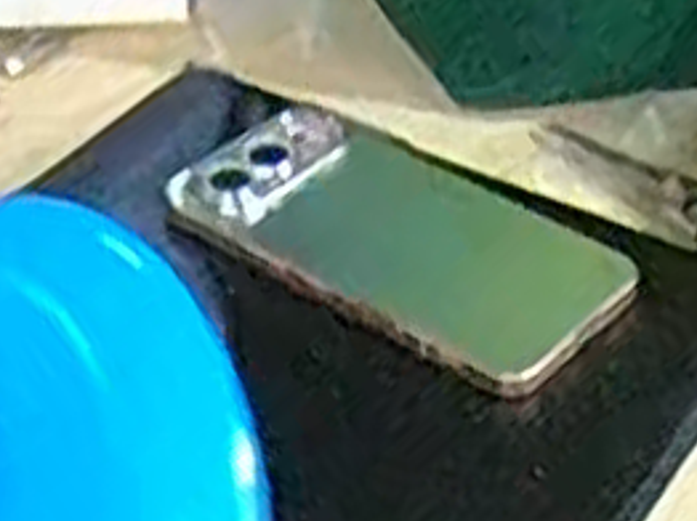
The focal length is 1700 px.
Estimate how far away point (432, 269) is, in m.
0.577
